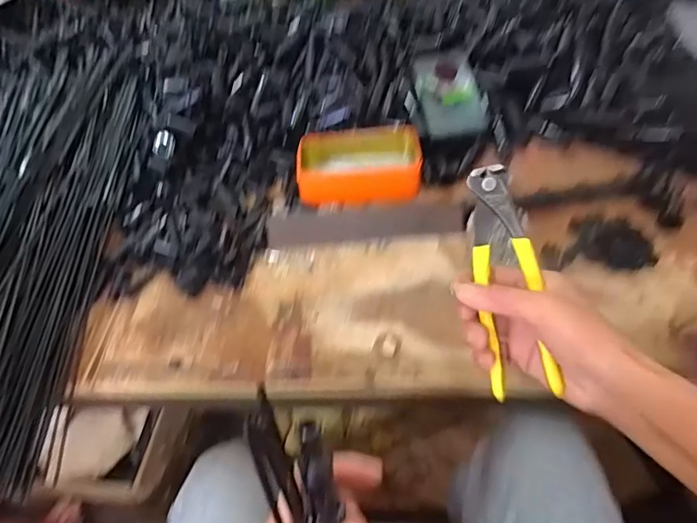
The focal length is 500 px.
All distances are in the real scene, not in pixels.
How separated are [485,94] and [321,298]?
36.6 cm

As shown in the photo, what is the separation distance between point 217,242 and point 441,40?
1.437 ft

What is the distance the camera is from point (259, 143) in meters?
0.64

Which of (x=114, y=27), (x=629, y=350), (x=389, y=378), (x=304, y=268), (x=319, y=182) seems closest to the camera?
(x=629, y=350)

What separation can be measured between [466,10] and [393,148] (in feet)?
1.04

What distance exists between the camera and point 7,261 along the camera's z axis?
0.52 meters

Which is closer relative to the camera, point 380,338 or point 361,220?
point 380,338

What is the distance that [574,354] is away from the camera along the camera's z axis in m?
0.32

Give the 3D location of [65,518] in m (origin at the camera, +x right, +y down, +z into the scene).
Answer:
(-0.503, 0.457, 0.884)

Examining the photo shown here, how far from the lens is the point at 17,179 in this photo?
0.59 metres

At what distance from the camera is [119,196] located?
0.59 meters

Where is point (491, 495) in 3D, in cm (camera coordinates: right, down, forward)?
(13.8, 22.6, 48.7)

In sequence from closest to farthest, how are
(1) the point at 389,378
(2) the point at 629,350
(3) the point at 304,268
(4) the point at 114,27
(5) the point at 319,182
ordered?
(2) the point at 629,350 → (1) the point at 389,378 → (3) the point at 304,268 → (5) the point at 319,182 → (4) the point at 114,27

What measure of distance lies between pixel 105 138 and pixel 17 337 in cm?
27.9

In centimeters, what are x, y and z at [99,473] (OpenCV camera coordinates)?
(-45.1, 38.3, 90.0)

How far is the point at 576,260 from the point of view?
1.698 feet

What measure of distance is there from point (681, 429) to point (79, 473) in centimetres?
93.0

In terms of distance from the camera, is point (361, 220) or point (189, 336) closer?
point (189, 336)

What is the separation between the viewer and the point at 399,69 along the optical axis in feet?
2.30

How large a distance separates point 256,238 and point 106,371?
0.20 meters

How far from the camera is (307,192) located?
0.60m

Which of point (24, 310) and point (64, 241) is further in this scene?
point (64, 241)

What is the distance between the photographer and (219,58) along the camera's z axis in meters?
0.70
